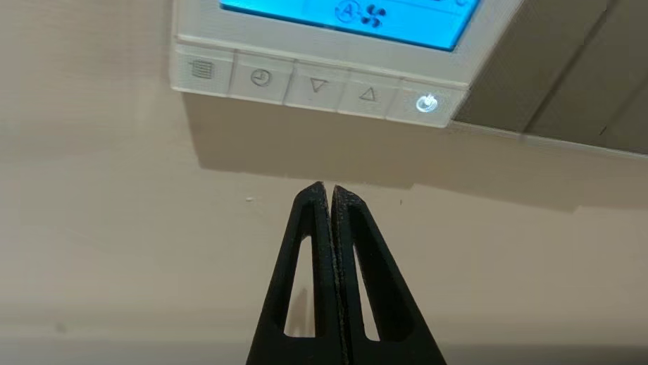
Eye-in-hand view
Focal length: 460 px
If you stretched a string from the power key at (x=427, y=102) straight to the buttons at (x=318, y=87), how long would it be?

Around 0.035 m.

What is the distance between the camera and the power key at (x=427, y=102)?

It's roughly 0.145 m from the lens.

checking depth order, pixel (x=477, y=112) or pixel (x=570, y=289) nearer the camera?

Pretty sure it's pixel (x=477, y=112).

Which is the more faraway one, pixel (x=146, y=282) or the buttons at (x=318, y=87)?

I think pixel (x=146, y=282).

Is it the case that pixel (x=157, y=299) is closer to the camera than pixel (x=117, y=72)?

no

